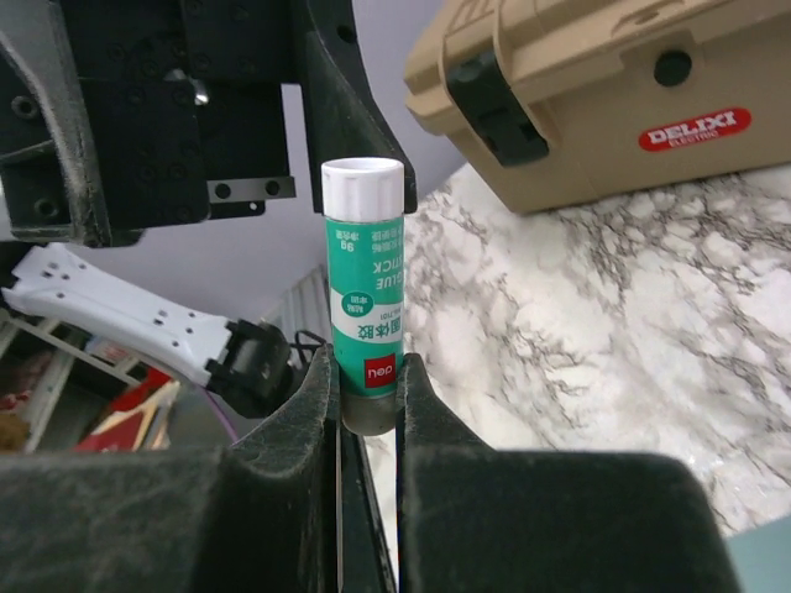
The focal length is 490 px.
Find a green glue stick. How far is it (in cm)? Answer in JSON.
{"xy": [361, 188], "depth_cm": 10.5}
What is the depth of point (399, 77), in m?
0.66
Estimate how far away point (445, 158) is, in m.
0.74
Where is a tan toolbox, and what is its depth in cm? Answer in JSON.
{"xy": [575, 101], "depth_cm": 39.2}
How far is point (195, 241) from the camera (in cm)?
74.6
